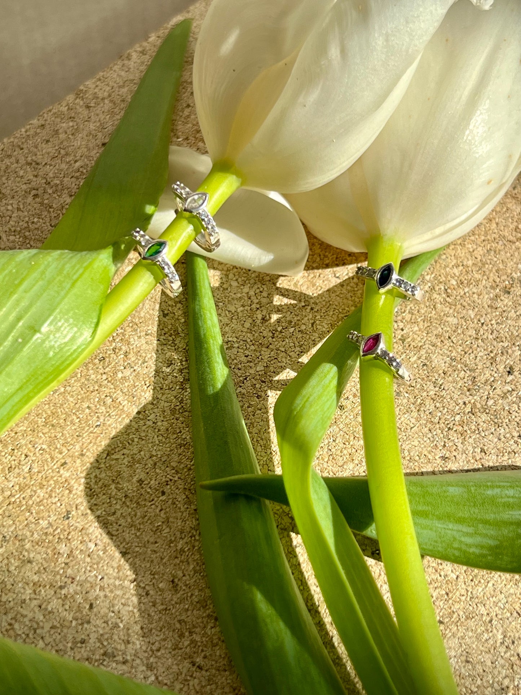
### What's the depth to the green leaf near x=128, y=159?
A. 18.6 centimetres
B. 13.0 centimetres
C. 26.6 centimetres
C

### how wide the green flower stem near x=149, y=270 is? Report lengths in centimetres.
0.7 centimetres

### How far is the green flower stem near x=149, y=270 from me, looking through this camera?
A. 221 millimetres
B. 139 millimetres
A

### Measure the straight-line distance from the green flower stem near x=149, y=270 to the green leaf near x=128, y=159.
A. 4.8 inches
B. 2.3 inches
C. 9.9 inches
B

